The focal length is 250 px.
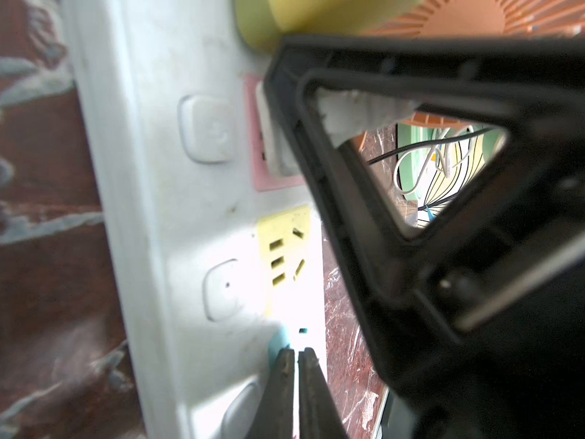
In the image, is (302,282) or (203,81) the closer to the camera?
(203,81)

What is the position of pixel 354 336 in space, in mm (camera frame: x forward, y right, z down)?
(255, 65, 113)

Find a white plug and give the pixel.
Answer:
(354, 110)

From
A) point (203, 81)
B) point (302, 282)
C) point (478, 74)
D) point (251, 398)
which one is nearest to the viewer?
point (478, 74)

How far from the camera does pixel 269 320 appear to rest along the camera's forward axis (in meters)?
0.09

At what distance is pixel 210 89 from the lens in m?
0.06

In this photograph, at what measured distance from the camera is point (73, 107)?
6.5 centimetres

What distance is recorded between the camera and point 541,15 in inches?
4.20

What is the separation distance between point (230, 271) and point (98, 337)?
4.3 cm

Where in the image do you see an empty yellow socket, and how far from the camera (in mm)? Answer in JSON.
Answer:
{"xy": [282, 251], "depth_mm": 90}

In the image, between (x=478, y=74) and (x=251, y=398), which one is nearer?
(x=478, y=74)

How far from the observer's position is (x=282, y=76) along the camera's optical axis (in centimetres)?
6.6

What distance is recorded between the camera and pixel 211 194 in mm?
64

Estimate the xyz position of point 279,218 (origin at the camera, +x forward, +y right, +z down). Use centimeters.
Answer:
(8.7, -0.5, 0.0)

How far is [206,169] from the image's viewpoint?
0.06 meters

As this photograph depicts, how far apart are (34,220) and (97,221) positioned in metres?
0.01

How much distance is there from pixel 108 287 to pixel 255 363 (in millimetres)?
51

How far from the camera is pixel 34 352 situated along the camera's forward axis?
0.06 metres

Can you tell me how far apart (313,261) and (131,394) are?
0.251 ft
